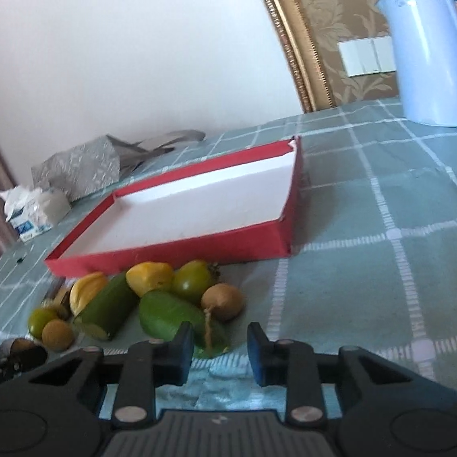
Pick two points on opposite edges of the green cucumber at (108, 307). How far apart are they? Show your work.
True size ≈ 3.2 cm
Edge pixels: (95, 295), (124, 321)
Size in pixels = √((124 − 95)² + (321 − 295)²) = 39 px
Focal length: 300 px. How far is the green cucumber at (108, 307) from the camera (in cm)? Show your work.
Depth = focal length × true size ÷ size in pixels = 300 × 3.2 ÷ 39 = 24.6 cm
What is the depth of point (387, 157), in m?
0.31
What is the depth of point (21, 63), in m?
0.79
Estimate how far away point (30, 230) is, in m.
0.62
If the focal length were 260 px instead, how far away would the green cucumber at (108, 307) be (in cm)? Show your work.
Depth = focal length × true size ÷ size in pixels = 260 × 3.2 ÷ 39 = 21.3 cm
